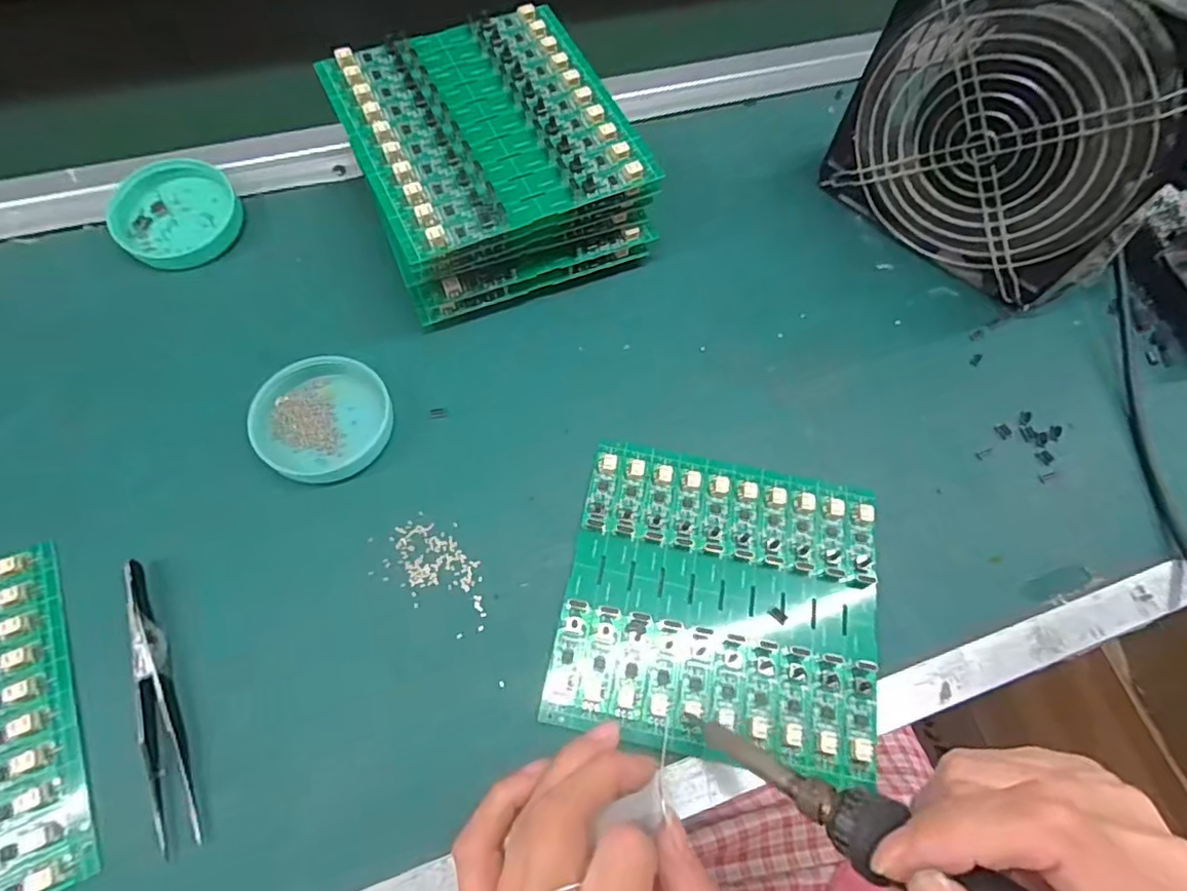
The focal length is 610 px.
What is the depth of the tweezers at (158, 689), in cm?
24.7
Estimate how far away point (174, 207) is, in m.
0.340
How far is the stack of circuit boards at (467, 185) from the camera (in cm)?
34.1
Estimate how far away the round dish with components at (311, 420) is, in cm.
30.4
